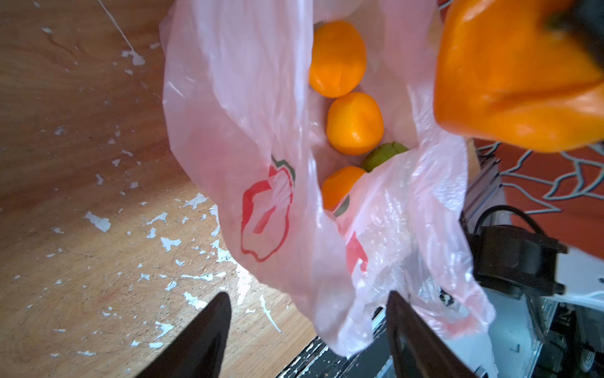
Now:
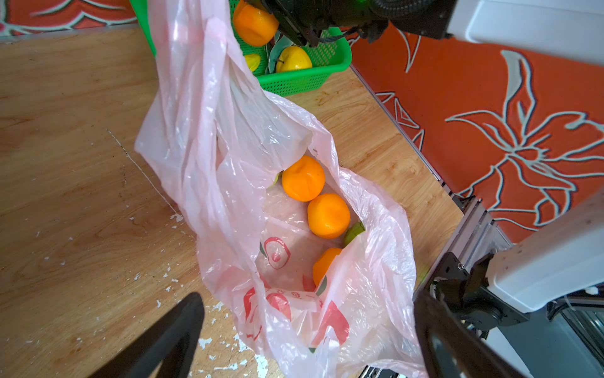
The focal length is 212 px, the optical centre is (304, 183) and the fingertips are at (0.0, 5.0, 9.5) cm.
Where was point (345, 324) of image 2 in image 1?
[364, 258]
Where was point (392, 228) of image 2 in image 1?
[454, 152]
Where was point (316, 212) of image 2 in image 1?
[344, 113]
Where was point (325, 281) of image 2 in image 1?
[347, 201]
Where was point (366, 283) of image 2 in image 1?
[391, 215]
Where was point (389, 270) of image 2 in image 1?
[438, 203]
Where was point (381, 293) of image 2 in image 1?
[425, 229]
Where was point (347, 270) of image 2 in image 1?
[376, 194]
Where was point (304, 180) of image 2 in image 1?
[340, 62]
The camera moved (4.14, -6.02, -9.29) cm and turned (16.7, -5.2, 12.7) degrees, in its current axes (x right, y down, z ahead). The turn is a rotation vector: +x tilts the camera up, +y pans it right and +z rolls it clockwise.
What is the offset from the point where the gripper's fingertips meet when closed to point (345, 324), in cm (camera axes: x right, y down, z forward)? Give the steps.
In image 1: (364, 258)
Lens distortion: small
With the camera's turn undone = (364, 258) rotated by (-16.7, 5.2, -12.7) degrees = (423, 320)
Disparity in x = 423 - 345 = 78 px
Pixels from centre = 423 - 304 = 119 px
Depth = (focal length * move right - pixels from centre * move ahead) / disparity = (212 * 4.14 - 119 * (-9.29)) / 78 = (877.68 - (-1105.51)) / 78 = 1983.19 / 78 = 25.4 cm
Right of the camera: about 5.0 cm
Down from the camera: about 15.9 cm
Offset = (right, down, depth) - fingertips = (5.0, 15.9, 25.4) - (0.0, 5.0, 9.5) = (5.0, 10.9, 15.9) cm
If I closed now, would that point be between the fingertips? no
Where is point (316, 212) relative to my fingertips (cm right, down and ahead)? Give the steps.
In image 1: (344, 113)
Lens distortion: small, but non-square pixels can throw off triangulation
Depth: about 35.3 cm
Right of the camera: about 1.9 cm
Down from the camera: about 4.5 cm
Offset = (right, down, depth) - fingertips = (1.9, 4.5, 35.3) - (0.0, 5.0, 9.5) = (1.9, -0.5, 25.8) cm
If I closed now, would that point be between the fingertips? no
